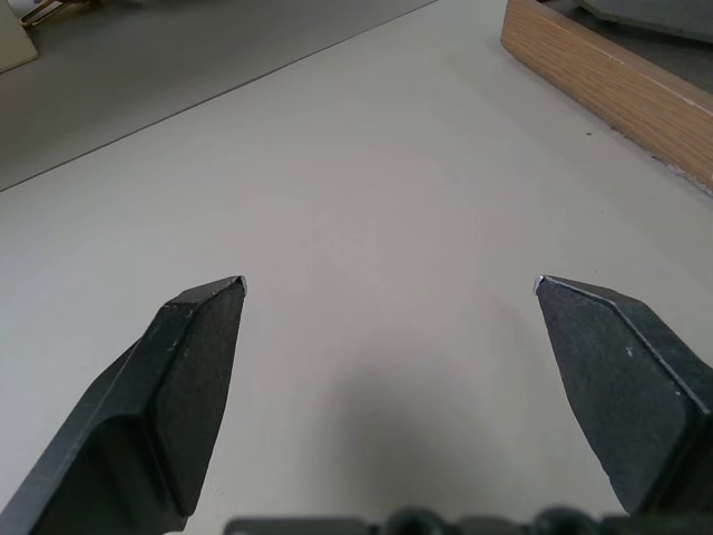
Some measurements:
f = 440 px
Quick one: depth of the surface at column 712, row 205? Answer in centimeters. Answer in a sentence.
The surface at column 712, row 205 lies at roughly 16.1 centimeters from the camera.

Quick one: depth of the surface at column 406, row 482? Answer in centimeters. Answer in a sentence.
The surface at column 406, row 482 lies at roughly 10.8 centimeters from the camera.

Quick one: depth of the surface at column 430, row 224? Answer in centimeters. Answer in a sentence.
The surface at column 430, row 224 lies at roughly 16.3 centimeters from the camera.

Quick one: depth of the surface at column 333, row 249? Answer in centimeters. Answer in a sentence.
The surface at column 333, row 249 lies at roughly 15.8 centimeters from the camera.

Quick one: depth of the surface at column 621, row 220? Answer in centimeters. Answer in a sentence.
The surface at column 621, row 220 lies at roughly 15.9 centimeters from the camera.

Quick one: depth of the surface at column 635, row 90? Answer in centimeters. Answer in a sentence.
The surface at column 635, row 90 lies at roughly 16.4 centimeters from the camera.

